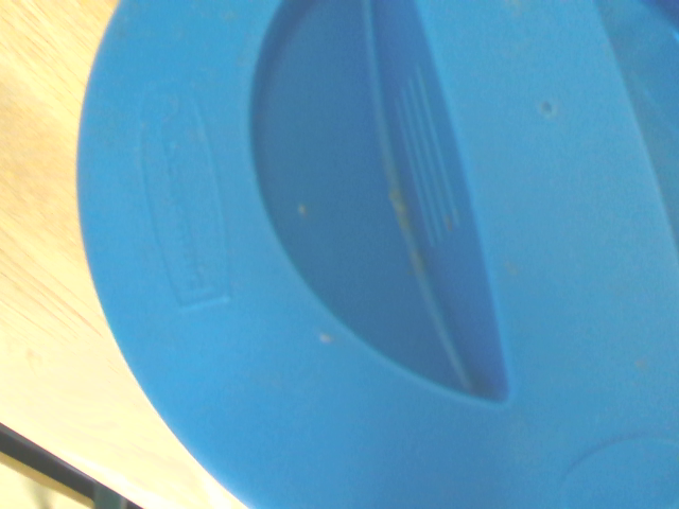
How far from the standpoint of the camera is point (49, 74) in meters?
0.29

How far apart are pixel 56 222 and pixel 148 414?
142 mm

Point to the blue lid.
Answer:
[351, 255]

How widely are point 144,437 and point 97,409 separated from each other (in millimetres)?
38

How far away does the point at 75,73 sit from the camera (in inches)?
11.66

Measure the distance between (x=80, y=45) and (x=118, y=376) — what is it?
19.4cm

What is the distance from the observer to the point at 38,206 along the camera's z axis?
32.3cm

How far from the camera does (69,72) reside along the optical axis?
29.4 centimetres

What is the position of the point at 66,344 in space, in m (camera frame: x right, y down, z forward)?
(-0.154, 0.050, 0.367)

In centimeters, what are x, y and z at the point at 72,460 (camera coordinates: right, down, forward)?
(-16.8, 12.9, 40.9)

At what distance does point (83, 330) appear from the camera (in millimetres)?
365

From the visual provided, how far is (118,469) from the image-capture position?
0.42m

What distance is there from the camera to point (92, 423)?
0.40 meters

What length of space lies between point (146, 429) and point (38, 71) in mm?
230

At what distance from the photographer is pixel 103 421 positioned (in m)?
0.40
